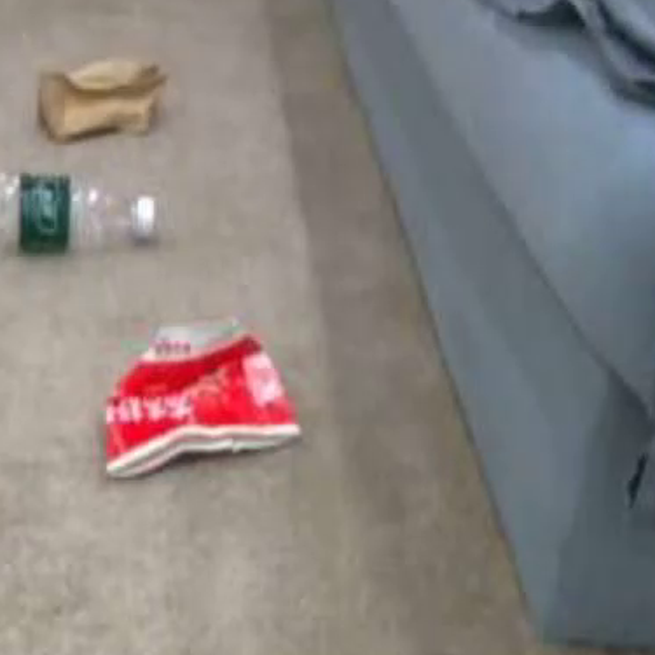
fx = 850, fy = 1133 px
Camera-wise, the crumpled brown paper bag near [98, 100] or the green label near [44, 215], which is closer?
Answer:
Of the crumpled brown paper bag near [98, 100] and the green label near [44, 215], nearest the camera position is the green label.
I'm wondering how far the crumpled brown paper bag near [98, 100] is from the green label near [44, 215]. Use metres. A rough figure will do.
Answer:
The 3D distance between the green label near [44, 215] and the crumpled brown paper bag near [98, 100] comes to 0.30 m.
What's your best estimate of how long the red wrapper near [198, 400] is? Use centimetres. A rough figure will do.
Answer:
In real life, the red wrapper near [198, 400] is about 16 cm long.
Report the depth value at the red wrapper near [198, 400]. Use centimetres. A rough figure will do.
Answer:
The depth of the red wrapper near [198, 400] is 73 cm.
